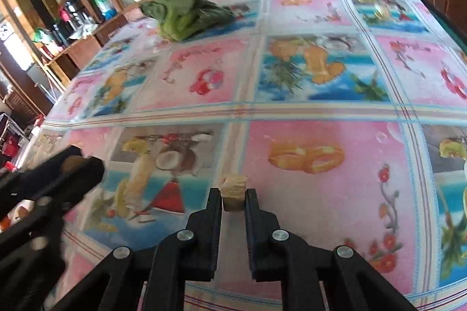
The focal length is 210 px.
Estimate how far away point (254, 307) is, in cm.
9.1
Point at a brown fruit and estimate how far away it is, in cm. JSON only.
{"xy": [71, 162], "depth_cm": 11.4}
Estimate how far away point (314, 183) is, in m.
0.125
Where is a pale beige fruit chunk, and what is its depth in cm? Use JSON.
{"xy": [234, 194], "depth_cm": 11.1}
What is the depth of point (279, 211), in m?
0.122
